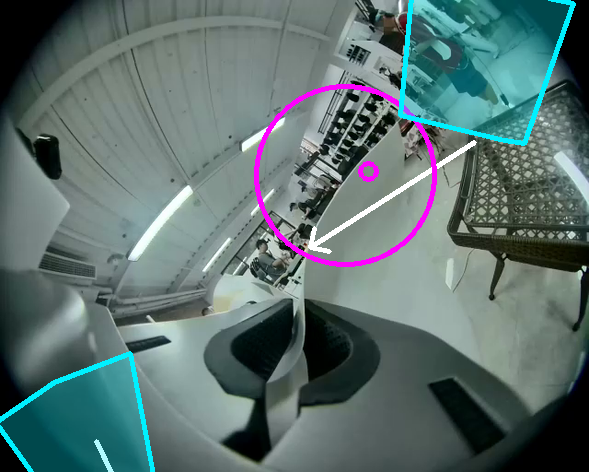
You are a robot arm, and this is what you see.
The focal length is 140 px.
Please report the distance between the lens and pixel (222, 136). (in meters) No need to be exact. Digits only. 1.9
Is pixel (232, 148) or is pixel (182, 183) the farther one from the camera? pixel (232, 148)
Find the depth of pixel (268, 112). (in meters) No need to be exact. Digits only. 2.3
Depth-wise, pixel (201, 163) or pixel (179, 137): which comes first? pixel (179, 137)
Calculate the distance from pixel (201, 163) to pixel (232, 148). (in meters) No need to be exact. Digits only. 0.6
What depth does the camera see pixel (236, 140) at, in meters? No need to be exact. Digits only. 2.2
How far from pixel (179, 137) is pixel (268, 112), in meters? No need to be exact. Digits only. 1.9
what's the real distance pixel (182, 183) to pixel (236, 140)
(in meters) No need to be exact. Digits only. 1.2
